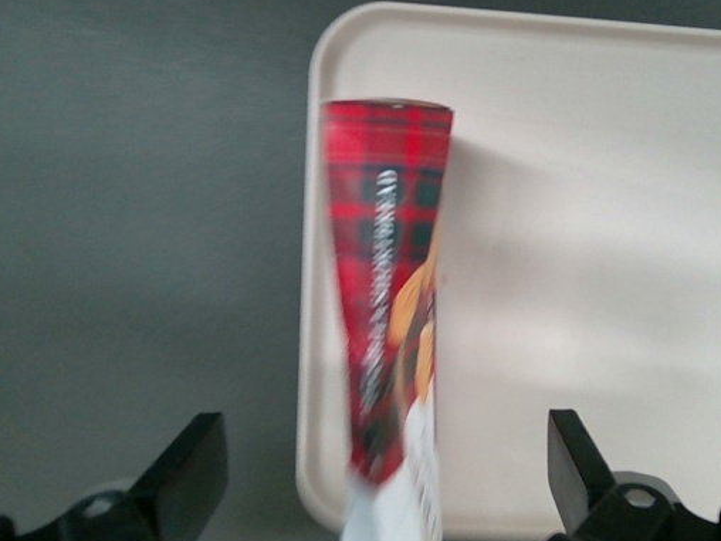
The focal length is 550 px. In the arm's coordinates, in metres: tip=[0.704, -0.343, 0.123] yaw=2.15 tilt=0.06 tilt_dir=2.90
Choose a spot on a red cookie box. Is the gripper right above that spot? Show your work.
Red cookie box: pixel (388, 318)
Going straight down, the gripper lands at: (384, 407)
Error right in the picture: about 0.001 m
Error up in the picture: about 0.028 m
Picture right, in the arm's axes = (cos(yaw), sin(yaw)) = (cos(2.15), sin(2.15)) = (-0.547, 0.837)
Picture up, in the arm's axes = (-sin(yaw), cos(yaw)) = (-0.837, -0.547)
Move = error right * picture right + error up * picture up = 0.001 * (-0.547, 0.837) + 0.028 * (-0.837, -0.547) = (-0.024, -0.014) m
Goal = tip + move = (0.704, -0.343) + (-0.024, -0.014) = (0.680, -0.357) m
Distance to move = sqrt((-0.024)^2 + (-0.014)^2) = 0.028 m
Lined up (within 0.02 m)? 0.028 >= 0.02, so no
